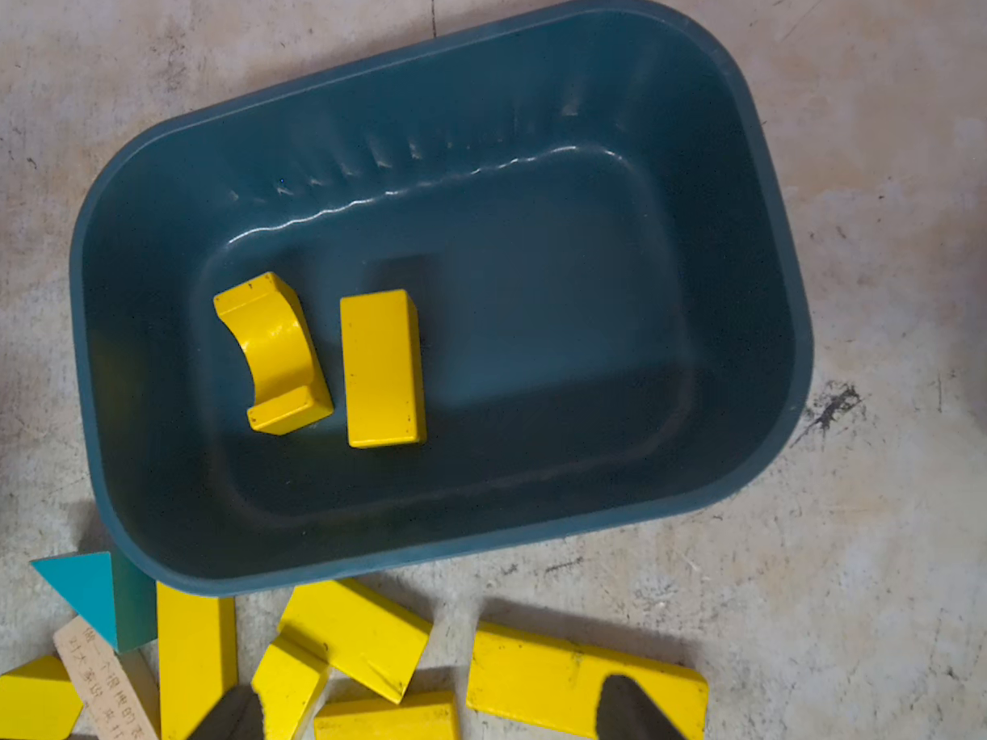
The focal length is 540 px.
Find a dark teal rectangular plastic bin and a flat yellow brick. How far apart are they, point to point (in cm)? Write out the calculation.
Dark teal rectangular plastic bin: at (567, 320), depth: about 23.8 cm
Flat yellow brick: at (381, 371), depth: about 21.9 cm
Difference in the image plane: about 8.3 cm
Depth difference = 23.8 - 21.9 = 1.9 cm
Distance = sqrt(difference in the image plane^2 + depth difference^2) = sqrt(8.3^2 + 1.9^2) = 8.5 cm
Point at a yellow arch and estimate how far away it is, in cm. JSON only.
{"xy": [272, 352], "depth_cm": 23.6}
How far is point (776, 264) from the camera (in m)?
0.17
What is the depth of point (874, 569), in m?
0.22
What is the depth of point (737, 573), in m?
0.23
